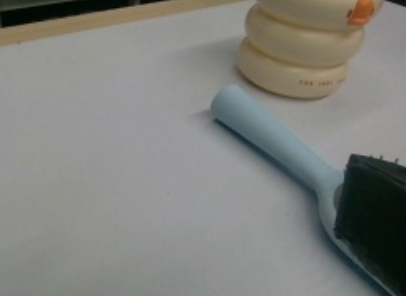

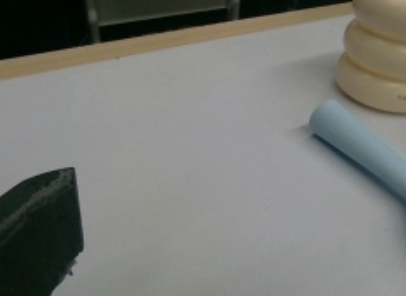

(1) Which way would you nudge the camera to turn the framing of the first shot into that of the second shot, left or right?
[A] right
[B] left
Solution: B
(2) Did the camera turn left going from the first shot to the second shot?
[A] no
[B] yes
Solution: B
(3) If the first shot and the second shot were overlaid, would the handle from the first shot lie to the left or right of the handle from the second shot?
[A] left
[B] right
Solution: A
